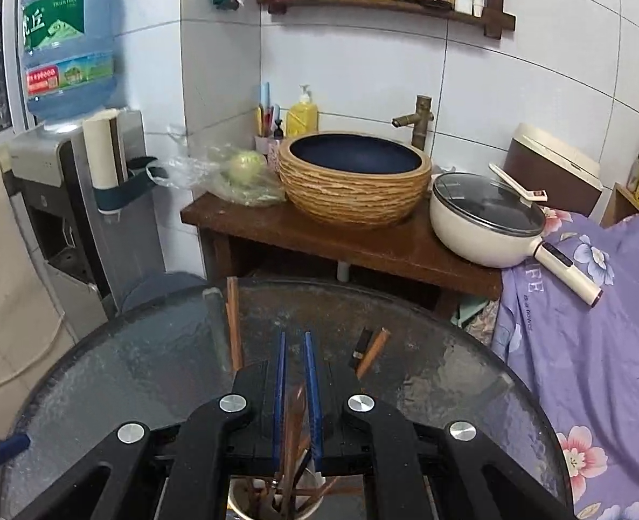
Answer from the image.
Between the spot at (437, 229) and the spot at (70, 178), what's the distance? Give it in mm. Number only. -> 847
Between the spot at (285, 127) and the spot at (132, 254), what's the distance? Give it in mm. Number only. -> 621
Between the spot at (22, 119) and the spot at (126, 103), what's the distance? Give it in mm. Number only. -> 375
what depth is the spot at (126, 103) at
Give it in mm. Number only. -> 734
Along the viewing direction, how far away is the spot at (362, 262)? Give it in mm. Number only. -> 705
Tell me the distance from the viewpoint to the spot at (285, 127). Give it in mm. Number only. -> 998
